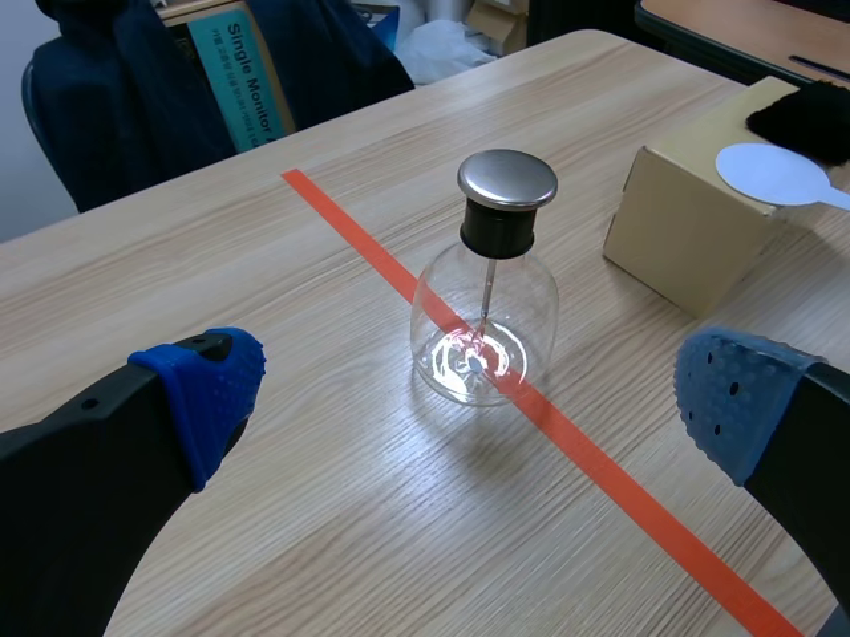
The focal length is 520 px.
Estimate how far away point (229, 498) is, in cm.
31.1
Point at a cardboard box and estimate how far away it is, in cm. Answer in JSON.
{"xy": [685, 235], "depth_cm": 37.1}
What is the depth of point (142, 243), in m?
0.461
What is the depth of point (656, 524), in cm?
29.9
